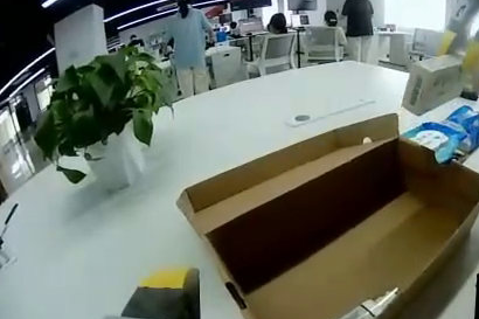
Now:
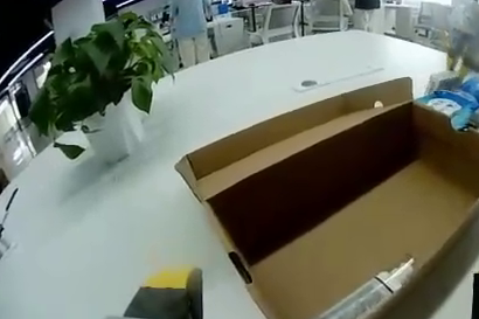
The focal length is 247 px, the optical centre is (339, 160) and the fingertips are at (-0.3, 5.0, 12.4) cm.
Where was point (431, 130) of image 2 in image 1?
[416, 164]
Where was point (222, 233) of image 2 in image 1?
[219, 264]
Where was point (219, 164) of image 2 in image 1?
[216, 197]
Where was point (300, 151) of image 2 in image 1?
[294, 188]
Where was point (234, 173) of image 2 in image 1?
[230, 208]
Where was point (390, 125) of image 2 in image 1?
[377, 161]
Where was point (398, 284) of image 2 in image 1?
[383, 311]
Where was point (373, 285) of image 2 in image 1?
[359, 313]
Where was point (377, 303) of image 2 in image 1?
out of view
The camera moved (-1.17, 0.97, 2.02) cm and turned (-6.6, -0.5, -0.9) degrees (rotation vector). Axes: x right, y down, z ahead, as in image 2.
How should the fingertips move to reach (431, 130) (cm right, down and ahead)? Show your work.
Same point in image 1: (416, 164)
Lens distortion: too large to triangulate
Estimated depth ≈ 32.1 cm
Right of the camera ≈ 12.7 cm
Down from the camera ≈ -4.1 cm
From the fingertips = (right, down, depth) - fingertips = (12.7, -4.1, 32.1) - (-0.3, 5.0, 12.4) = (13.0, -9.1, 19.7) cm
Is that point where the fingertips would close? no
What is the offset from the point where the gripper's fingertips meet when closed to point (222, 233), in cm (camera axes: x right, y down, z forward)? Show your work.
Same point in image 1: (219, 264)
Lens distortion: too large to triangulate
Estimated depth ≈ 16.4 cm
Right of the camera ≈ -8.7 cm
Down from the camera ≈ 5.4 cm
From the fingertips = (right, down, depth) - fingertips = (-8.7, 5.4, 16.4) - (-0.3, 5.0, 12.4) = (-8.4, 0.4, 4.0) cm
Is that point where the fingertips would close? no
